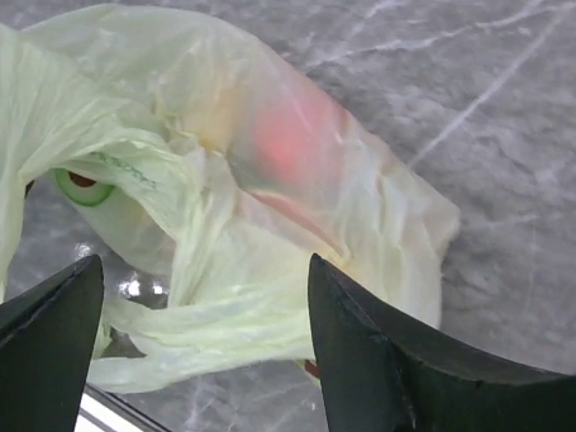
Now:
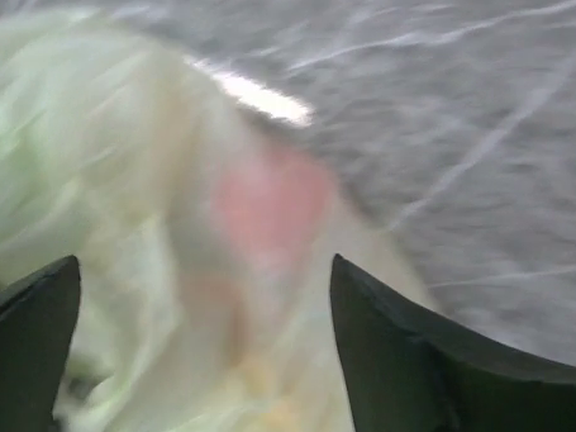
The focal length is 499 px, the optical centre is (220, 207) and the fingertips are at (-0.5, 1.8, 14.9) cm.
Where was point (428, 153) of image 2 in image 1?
[412, 129]
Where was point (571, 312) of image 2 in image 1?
[529, 253]
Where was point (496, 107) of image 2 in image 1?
[462, 94]
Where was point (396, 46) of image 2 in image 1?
[385, 50]
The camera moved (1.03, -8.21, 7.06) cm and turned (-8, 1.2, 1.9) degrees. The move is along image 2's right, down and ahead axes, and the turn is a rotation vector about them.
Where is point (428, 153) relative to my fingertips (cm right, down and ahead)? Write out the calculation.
Match in image 1: (412, 129)
Lens distortion: small
Corrected for the turn = (412, 129) rotated by (8, -1.2, -1.9) degrees = (402, 50)
Parallax in y = 50 - 153 = -103 px
Pixels from centre = 50 - 207 = -157 px
Depth = (focal length * move down - pixels from centre * move ahead) / parallax = (499 * (-8.21) - (-157) * 7.06) / (-103) = (-4096.79 - (-1108.42)) / (-103) = -2988.37 / (-103) = 29.0 cm
Right of the camera = (x - centre x) * depth / focal length = (428 - 220) * 29.0 / 499 = 12.1 cm
Down from the camera = (y - centre y) * depth / focal length = (153 - 207) * 29.0 / 499 = -3.1 cm
Offset = (right, down, depth) - fingertips = (12.1, -3.1, 29.0) - (-0.5, 1.8, 14.9) = (12.6, -4.9, 14.1) cm
Between the fingers? no
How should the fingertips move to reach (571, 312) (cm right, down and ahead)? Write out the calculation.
Match in image 1: (529, 253)
Lens distortion: small
Corrected for the turn = (529, 253) rotated by (8, -1.2, -1.9) degrees = (514, 173)
Parallax in y = 173 - 312 = -139 px
Pixels from centre = 173 - 207 = -34 px
Depth = (focal length * move down - pixels from centre * move ahead) / parallax = (499 * (-8.21) - (-34) * 7.06) / (-139) = (-4096.79 - (-240.04)) / (-139) = -3856.75 / (-139) = 27.7 cm
Right of the camera: about 19.7 cm
Down from the camera: about 5.9 cm
Offset = (right, down, depth) - fingertips = (19.7, 5.9, 27.7) - (-0.5, 1.8, 14.9) = (20.2, 4.1, 12.8) cm
Between the fingers? no
